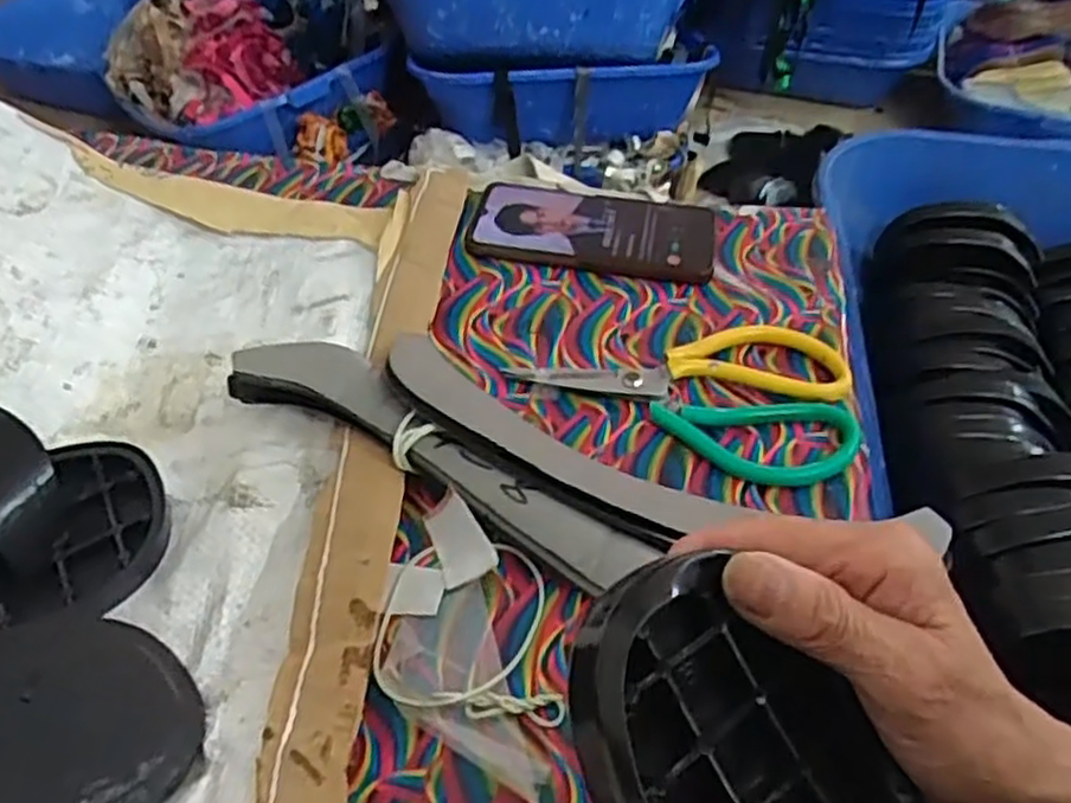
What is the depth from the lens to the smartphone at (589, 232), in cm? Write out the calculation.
Opposite edges: (471, 221), (714, 250)
Actual size parallel to the image plane ≈ 16.5 cm
Apparent size = √((714 - 471)² + (250 - 221)²) = 245 px
Focal length ≈ 840 px
Distance from the camera = focal length × actual size / apparent size = 840 × 16.5 / 245 = 56.6 cm
